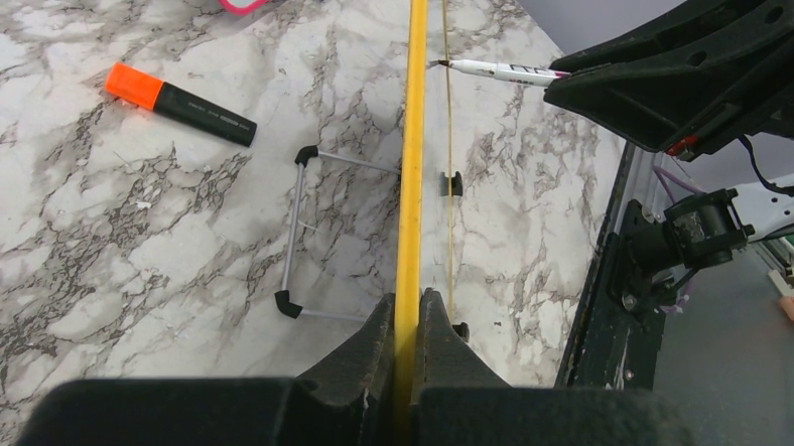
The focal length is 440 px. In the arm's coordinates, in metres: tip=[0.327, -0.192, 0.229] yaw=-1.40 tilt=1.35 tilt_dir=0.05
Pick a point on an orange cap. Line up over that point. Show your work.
Orange cap: at (129, 85)
Spot straight below the gripper: (273, 383)
Gap right in the picture ≈ -0.141 m
Gap up in the picture ≈ 0.200 m
Picture right, in the arm's axes = (cos(yaw), sin(yaw)) = (cos(-1.40), sin(-1.40)) = (0.170, -0.985)
Picture up, in the arm's axes = (-sin(yaw), cos(yaw)) = (0.985, 0.170)
Move = gap right * picture right + gap up * picture up = -0.141 * (0.170, -0.985) + 0.200 * (0.985, 0.170) = (0.173, 0.173) m
Target = tip + move = (0.327, -0.192) + (0.173, 0.173) = (0.500, -0.019) m
Distance to move = sqrt(0.173^2 + 0.173^2) = 0.245 m
Lined up to begin with (within 0.02 m)? 0.245 >= 0.02, so no
